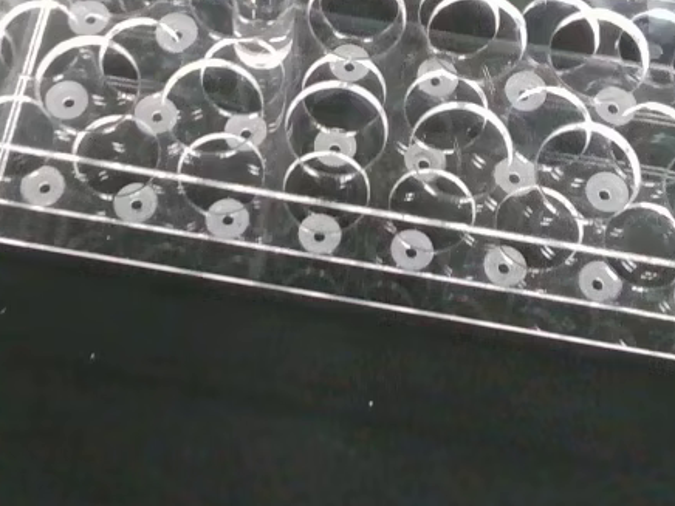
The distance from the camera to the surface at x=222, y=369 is 0.23 meters.
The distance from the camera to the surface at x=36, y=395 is 0.23 meters.
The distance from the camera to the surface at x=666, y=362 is 0.24 meters.
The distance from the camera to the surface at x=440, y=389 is 0.24 meters.
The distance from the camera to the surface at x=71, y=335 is 0.23 meters.
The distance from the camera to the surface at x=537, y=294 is 0.24 meters.
